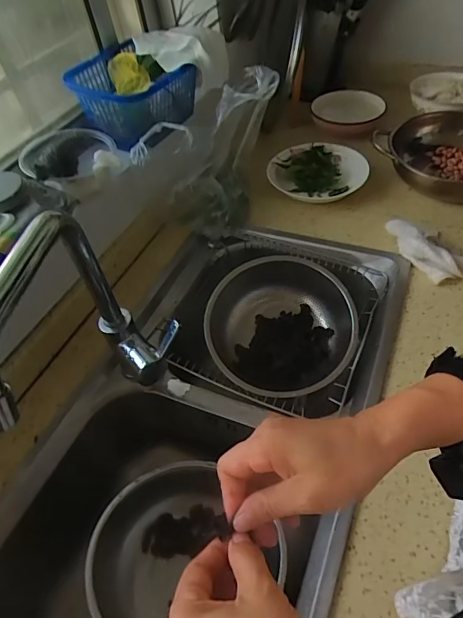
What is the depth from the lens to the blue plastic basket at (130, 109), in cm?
72.8
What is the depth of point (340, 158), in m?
0.846
